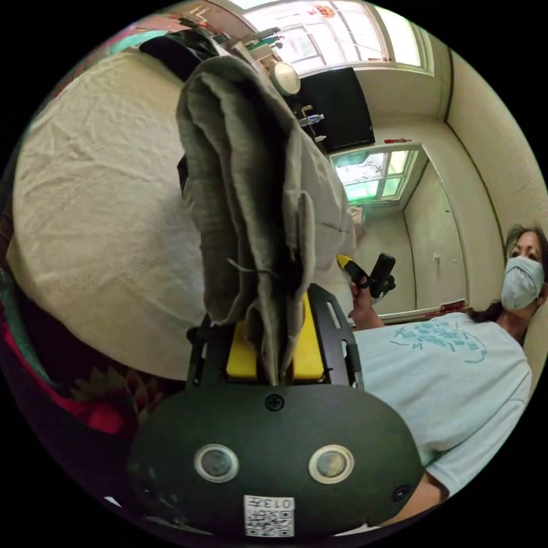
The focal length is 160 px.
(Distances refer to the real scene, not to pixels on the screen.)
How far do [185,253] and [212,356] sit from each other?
187 millimetres

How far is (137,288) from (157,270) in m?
0.04

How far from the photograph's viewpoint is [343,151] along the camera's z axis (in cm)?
140.6

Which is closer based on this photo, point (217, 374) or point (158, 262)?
point (217, 374)

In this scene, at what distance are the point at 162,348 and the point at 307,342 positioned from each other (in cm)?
18.5

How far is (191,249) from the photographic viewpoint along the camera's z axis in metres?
0.22

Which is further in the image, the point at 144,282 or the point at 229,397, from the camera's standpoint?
the point at 144,282

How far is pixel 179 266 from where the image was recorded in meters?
0.20

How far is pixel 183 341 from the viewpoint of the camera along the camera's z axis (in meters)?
0.18

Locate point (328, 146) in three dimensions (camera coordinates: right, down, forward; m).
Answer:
(0.579, -1.469, 1.399)

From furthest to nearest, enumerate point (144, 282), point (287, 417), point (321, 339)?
point (144, 282)
point (321, 339)
point (287, 417)

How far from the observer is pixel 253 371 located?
0.06 metres

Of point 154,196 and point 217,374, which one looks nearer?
point 217,374

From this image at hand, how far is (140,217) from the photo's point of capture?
144mm

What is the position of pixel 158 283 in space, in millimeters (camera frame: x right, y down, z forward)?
(-146, 7, 166)

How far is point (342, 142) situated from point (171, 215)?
6.596 feet

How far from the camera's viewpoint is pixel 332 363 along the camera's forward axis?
0.211 feet

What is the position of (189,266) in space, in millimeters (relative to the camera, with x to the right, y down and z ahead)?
(-126, -15, 211)

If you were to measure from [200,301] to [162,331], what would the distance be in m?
0.07

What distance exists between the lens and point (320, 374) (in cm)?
6.1

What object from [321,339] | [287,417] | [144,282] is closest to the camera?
[287,417]

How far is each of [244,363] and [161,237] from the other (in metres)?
0.20

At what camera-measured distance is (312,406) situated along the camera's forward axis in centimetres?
4.4
